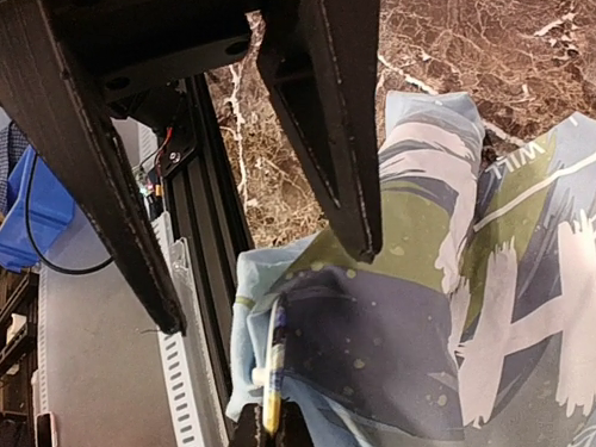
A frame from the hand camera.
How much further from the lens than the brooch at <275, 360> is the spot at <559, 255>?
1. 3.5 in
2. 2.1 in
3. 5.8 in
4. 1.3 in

1.

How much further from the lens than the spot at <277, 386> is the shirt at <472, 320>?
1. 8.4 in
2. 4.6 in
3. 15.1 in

2.

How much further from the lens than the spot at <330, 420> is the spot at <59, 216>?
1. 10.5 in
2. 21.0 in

2.

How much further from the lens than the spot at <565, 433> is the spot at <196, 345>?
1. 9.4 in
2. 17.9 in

1.

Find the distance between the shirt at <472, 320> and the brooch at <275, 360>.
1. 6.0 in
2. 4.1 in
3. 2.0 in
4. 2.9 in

1.

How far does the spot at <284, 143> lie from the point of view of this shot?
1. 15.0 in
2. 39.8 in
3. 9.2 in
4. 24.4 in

1.

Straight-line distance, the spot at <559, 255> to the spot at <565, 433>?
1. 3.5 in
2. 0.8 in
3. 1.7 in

1.

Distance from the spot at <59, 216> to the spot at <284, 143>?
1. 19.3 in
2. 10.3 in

1.

